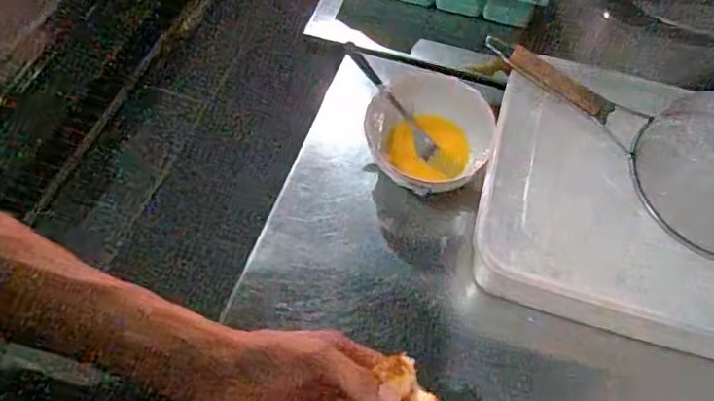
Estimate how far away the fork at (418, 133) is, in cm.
65.3
